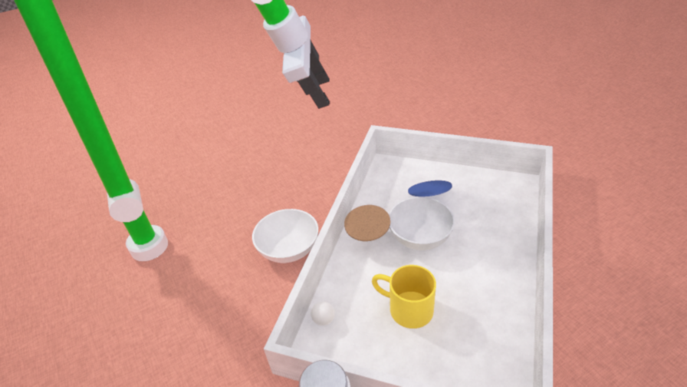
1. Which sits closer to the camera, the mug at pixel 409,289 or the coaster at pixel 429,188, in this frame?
the mug
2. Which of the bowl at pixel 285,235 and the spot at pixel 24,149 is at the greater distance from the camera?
the spot at pixel 24,149
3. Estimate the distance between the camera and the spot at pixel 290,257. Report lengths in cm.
86.6cm
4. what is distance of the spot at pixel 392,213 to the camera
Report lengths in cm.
92.4cm
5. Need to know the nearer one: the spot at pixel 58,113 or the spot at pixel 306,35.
the spot at pixel 306,35
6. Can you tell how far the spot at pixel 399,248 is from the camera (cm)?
91.4cm
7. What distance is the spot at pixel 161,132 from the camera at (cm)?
129.4cm
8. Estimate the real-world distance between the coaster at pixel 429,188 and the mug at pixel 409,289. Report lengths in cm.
23.8cm
